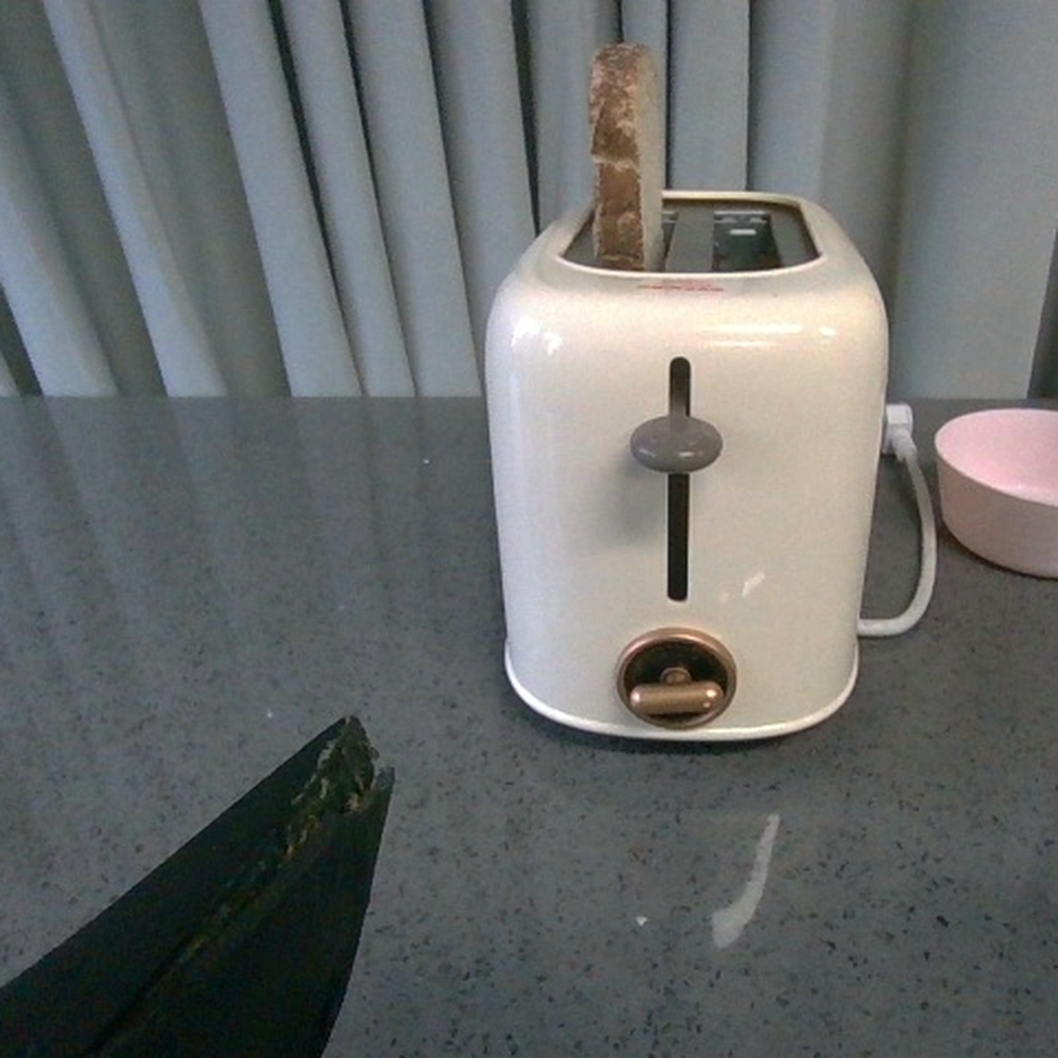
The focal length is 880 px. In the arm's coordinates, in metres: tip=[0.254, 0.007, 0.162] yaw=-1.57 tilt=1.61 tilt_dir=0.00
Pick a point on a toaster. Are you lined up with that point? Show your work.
Toaster: at (688, 505)
Going straight down, the gripper lands: below the image
Error right in the image ≈ 0.006 m
Error up in the image ≈ 0.151 m
Image right, in the arm's axes = (cos(yaw), sin(yaw)) = (cos(-1.57), sin(-1.57)) = (0.001, -1.000)
Image up, in the arm's axes = (-sin(yaw), cos(yaw)) = (1.000, 0.001)
Move = error right × image right + error up × image up = 0.006 × (0.001, -1.000) + 0.151 × (1.000, 0.001) = (0.151, -0.006) m
New position = tip + move = (0.254, 0.007) + (0.151, -0.006) = (0.405, 0.001) m
Distance to move = √(0.151² + (-0.006)²) = 0.151 m
Lined up (within 0.02 m)? 0.151 ≥ 0.02, so no
